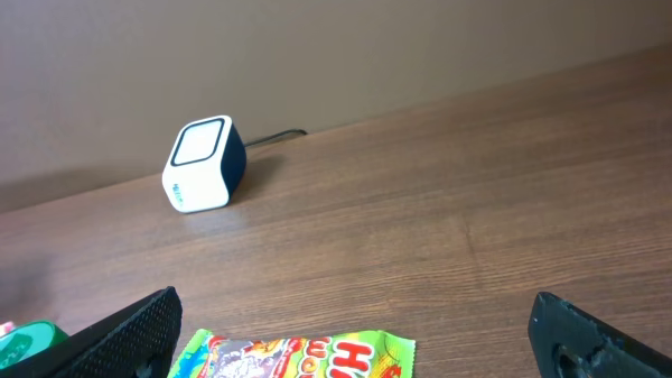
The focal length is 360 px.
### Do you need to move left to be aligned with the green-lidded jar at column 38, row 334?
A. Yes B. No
A

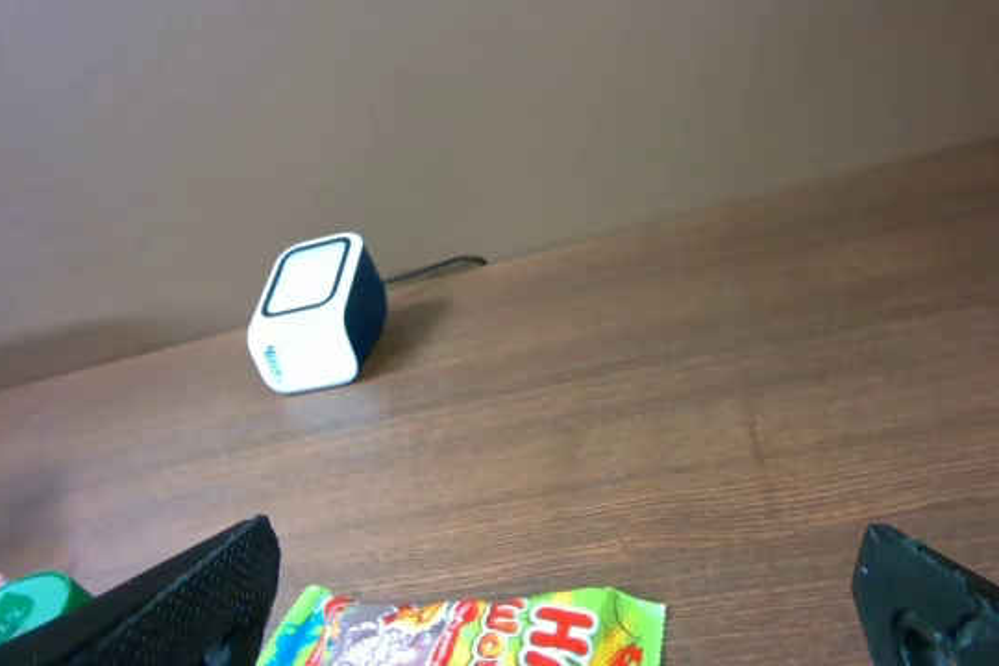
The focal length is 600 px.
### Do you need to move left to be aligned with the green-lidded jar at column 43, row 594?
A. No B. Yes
B

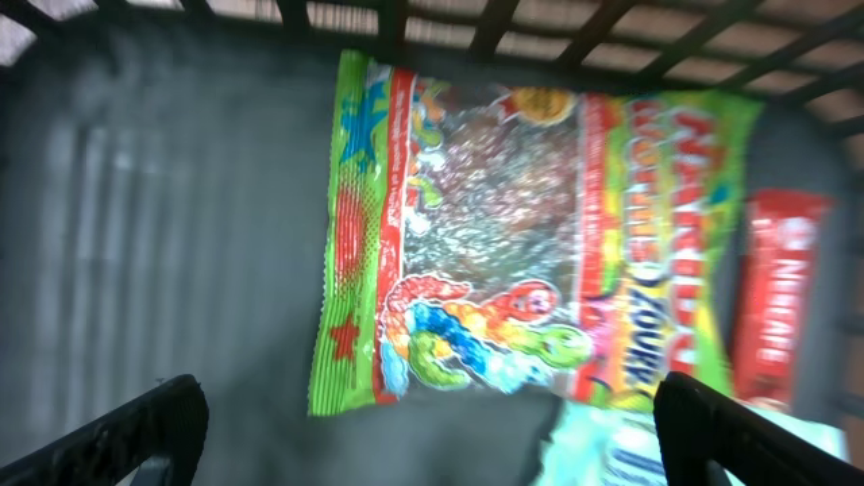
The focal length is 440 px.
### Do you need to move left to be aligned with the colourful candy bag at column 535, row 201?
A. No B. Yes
A

